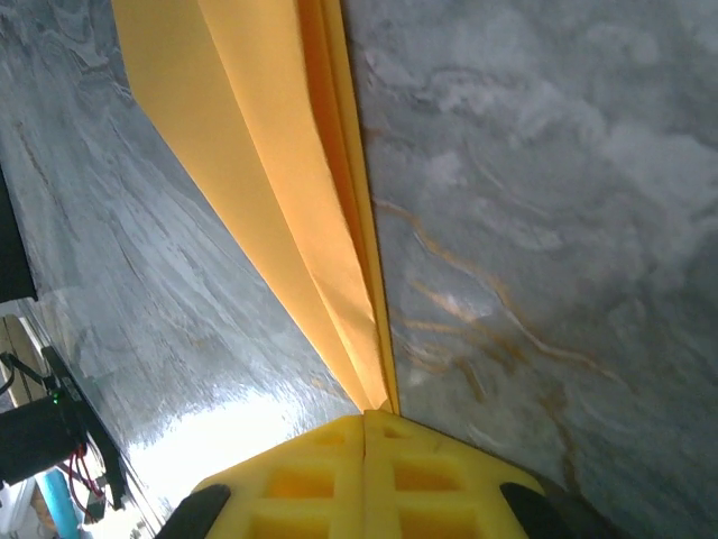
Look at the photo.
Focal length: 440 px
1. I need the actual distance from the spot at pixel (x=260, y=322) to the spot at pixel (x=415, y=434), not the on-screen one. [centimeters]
Straight line: 5.6 centimeters.
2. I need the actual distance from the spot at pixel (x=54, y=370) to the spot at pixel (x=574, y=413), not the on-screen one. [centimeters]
Straight line: 50.4 centimeters.
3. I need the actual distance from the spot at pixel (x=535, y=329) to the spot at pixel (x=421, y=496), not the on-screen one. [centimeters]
Straight line: 2.8 centimeters.
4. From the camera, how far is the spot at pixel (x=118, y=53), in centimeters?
About 14.3 centimeters from the camera.
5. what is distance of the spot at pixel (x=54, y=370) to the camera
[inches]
Roughly 16.9 inches from the viewpoint.
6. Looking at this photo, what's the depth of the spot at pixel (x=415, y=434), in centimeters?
Looks like 8.0 centimeters.
